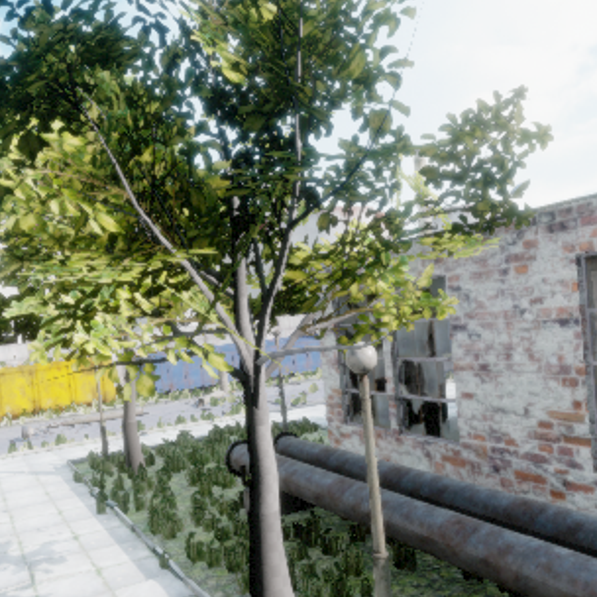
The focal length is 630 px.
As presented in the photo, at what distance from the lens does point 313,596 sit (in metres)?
7.47

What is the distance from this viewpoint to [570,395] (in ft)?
32.1

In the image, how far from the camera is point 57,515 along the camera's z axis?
12803 mm

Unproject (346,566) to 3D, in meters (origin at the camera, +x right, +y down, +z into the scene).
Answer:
(0.65, 3.86, 8.90)

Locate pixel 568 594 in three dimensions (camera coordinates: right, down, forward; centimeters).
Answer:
(243, 273, 593)

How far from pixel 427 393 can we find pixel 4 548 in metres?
10.8

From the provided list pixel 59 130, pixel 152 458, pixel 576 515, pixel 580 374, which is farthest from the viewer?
pixel 152 458

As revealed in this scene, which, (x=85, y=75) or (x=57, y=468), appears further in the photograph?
(x=57, y=468)

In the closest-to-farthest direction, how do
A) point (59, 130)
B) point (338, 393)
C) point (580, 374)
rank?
1. point (59, 130)
2. point (580, 374)
3. point (338, 393)

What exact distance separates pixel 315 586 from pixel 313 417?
15.0 m

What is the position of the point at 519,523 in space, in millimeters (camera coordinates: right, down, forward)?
(2585, 2709, 7711)

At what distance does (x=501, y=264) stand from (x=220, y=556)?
6525 mm

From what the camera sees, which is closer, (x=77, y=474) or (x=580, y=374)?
(x=580, y=374)

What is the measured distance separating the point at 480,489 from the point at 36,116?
6.96 meters

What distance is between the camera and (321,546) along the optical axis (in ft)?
31.9

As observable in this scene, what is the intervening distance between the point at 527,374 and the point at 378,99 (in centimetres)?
628

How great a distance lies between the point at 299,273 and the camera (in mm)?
7090

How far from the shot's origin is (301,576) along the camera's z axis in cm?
894

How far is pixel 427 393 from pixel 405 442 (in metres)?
3.93

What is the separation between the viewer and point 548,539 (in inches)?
289

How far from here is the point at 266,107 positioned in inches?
236

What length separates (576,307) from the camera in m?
9.65

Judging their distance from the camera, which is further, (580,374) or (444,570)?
(580,374)
